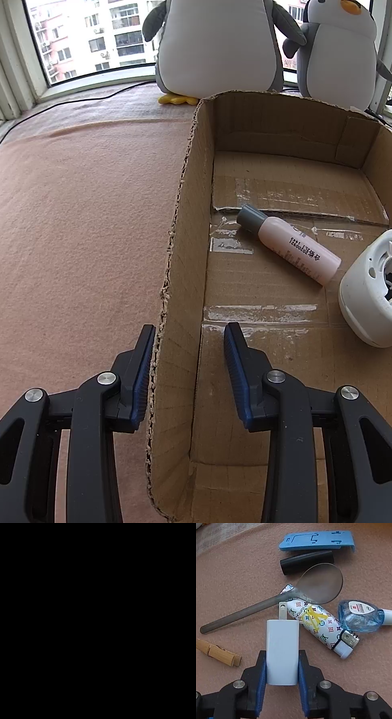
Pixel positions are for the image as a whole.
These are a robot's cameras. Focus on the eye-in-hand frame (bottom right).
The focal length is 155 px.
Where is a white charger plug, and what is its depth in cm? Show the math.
Position in the image: (282, 649)
Endpoints: (266, 643), (298, 644)
Span in the image = sqrt((298 - 266)^2 + (644 - 643)^2) = 32 px
Actual span: about 2.2 cm
Depth = focal length * actual span / span in the image = 155 * 2.2 / 32 = 10.7 cm
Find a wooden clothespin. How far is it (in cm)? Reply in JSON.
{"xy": [217, 653], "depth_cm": 14.3}
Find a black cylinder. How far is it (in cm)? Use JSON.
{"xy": [307, 561], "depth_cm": 13.9}
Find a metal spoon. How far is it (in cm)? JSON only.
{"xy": [281, 599], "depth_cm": 14.0}
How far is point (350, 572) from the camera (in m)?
0.137
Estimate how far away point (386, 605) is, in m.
0.119
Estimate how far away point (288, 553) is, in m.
0.163
